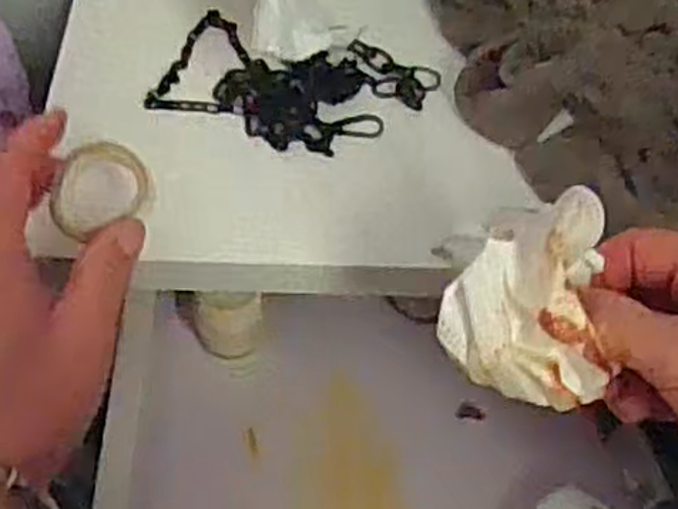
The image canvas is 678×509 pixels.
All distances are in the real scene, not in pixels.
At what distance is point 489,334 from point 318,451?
0.240 meters

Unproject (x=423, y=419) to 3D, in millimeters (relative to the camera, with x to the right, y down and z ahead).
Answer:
(50, 95, 554)

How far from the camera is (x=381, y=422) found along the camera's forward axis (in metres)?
0.555

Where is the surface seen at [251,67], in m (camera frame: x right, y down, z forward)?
(-0.043, -0.094, 0.503)

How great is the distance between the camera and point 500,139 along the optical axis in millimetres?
482

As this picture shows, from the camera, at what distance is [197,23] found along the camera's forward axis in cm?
52.2

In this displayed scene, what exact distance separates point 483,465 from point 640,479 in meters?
0.085

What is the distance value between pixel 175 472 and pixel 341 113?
0.211 meters

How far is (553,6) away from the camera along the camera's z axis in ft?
1.635

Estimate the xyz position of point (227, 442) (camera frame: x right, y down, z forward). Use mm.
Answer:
(-61, 105, 542)

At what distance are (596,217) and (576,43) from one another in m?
0.179

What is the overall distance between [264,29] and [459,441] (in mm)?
256

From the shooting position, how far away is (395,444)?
548 mm

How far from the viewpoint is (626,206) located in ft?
1.448

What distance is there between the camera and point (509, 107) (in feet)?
1.589

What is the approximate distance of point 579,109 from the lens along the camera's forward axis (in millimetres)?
475

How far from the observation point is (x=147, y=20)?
0.522 m
